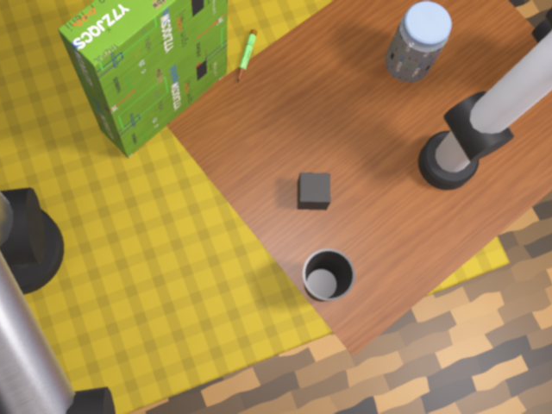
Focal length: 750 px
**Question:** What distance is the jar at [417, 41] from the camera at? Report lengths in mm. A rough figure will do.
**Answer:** From the look of it, the jar at [417, 41] is 983mm from the camera.

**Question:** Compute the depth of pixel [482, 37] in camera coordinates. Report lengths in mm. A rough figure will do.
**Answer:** The camera depth at pixel [482, 37] is 1123mm.

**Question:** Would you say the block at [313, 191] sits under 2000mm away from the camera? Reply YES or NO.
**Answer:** YES

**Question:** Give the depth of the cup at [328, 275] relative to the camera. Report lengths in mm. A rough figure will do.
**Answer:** The cup at [328, 275] has a depth from the camera of 1007mm.

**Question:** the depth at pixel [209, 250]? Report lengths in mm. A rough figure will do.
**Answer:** The camera depth at pixel [209, 250] is 1010mm.

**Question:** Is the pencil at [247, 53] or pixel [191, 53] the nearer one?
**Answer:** Comparing how far the pencil at [247, 53] and pixel [191, 53] are from the camera, the nearer is pixel [191, 53].

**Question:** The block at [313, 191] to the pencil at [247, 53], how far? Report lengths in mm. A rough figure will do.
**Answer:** The distance of the block at [313, 191] from the pencil at [247, 53] is about 234mm.

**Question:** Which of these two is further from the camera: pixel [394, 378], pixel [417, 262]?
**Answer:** Comparing pixel [417, 262] and pixel [394, 378], the more distant object is pixel [394, 378].

